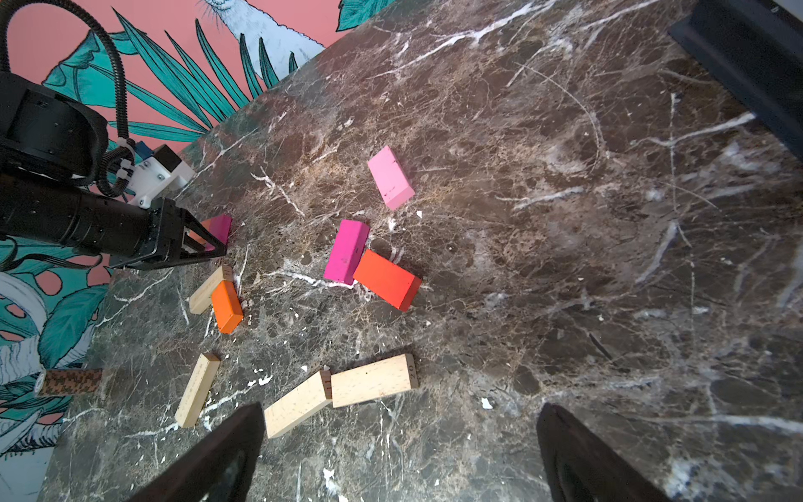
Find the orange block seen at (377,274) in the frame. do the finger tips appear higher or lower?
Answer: The finger tips are lower in the frame.
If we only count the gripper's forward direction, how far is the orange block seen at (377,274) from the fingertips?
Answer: Looks like 15.8 centimeters.
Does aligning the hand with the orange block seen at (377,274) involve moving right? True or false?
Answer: false
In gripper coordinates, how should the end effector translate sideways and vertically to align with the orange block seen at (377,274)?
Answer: Move the gripper 2.0 centimeters to the left and 3.8 centimeters down.
